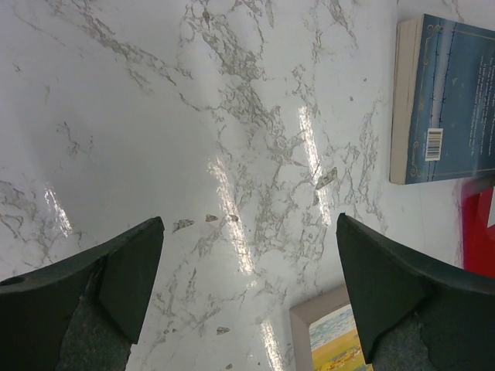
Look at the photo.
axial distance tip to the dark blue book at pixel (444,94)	16 centimeters.
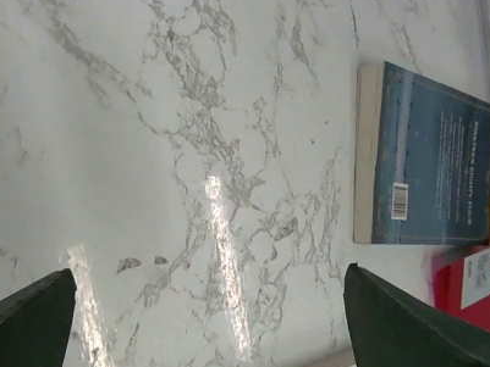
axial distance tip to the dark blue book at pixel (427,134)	25 centimeters.
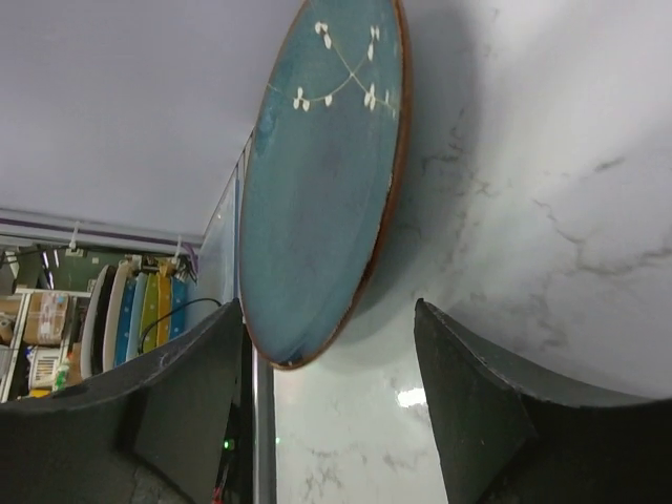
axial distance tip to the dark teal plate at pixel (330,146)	13 centimeters.
